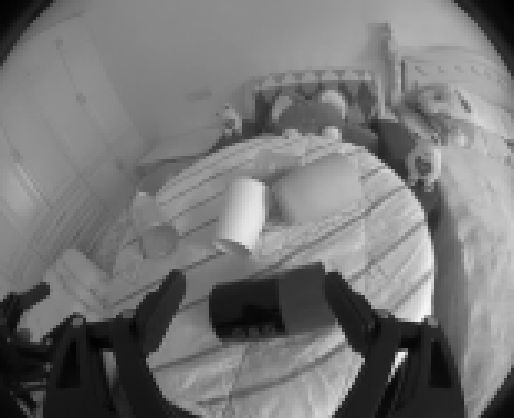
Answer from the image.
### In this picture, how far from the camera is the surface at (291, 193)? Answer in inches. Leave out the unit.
9.3

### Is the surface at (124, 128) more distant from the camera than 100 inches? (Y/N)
N.

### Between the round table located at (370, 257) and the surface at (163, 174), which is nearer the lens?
round table located at (370, 257)

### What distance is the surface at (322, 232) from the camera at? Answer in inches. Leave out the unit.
9.9

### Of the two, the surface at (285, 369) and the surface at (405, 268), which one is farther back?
surface at (405, 268)

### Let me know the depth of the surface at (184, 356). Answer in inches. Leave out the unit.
7.2

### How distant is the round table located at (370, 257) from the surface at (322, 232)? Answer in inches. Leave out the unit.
2.9

